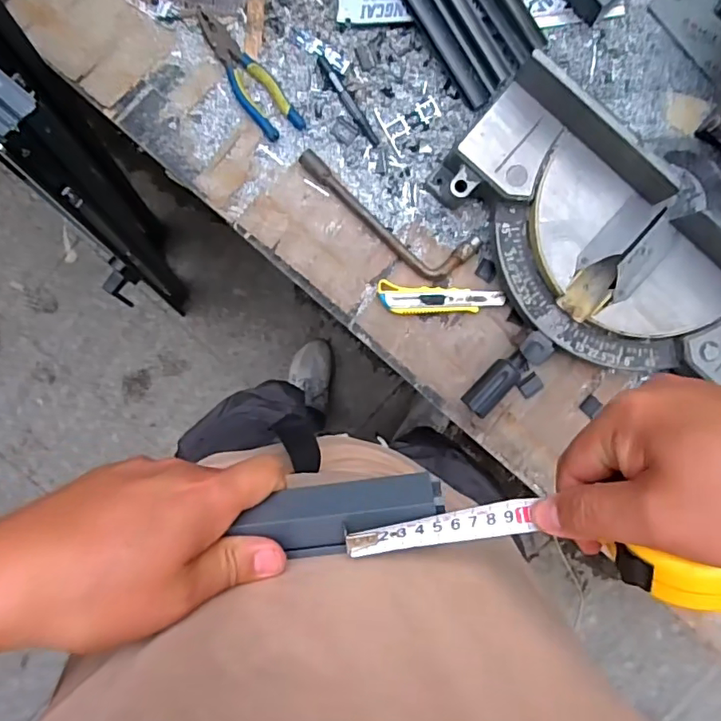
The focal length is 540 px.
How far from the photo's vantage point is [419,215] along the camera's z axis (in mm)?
726

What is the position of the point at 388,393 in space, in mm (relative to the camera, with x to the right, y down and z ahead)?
(73, 88, 1439)

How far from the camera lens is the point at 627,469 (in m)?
0.259

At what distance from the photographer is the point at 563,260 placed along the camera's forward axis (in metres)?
0.650

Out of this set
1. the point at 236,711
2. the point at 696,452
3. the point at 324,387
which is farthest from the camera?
the point at 324,387

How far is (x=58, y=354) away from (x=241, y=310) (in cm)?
49.3

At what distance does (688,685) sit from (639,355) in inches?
51.10

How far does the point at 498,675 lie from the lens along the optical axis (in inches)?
10.07

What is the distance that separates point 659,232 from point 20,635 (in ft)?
2.329

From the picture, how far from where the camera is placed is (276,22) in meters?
0.718

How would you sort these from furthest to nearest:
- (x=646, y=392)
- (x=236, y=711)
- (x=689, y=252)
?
1. (x=689, y=252)
2. (x=646, y=392)
3. (x=236, y=711)

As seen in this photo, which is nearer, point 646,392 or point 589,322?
point 646,392

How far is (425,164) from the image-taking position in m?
0.719

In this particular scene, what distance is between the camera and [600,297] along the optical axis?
0.673 m

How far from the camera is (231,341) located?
144.3cm

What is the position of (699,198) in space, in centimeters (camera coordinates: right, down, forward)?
(40.5, -19.3, 64.5)

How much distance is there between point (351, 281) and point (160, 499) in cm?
49.7

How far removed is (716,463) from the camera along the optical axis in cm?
22.5

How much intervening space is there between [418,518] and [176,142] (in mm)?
625

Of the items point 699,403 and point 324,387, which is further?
point 324,387

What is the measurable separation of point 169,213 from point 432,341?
3.050 ft

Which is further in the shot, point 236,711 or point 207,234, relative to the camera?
point 207,234

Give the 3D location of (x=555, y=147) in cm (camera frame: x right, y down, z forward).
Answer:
(23.3, -25.5, 64.5)
